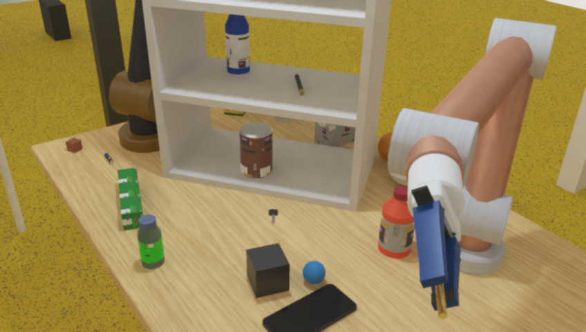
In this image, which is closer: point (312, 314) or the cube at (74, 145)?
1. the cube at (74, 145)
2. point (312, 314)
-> 2. point (312, 314)
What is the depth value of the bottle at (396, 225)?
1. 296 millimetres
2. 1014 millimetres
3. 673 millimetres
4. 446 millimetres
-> 2. 1014 millimetres
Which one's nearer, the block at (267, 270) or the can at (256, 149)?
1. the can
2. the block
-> 2. the block
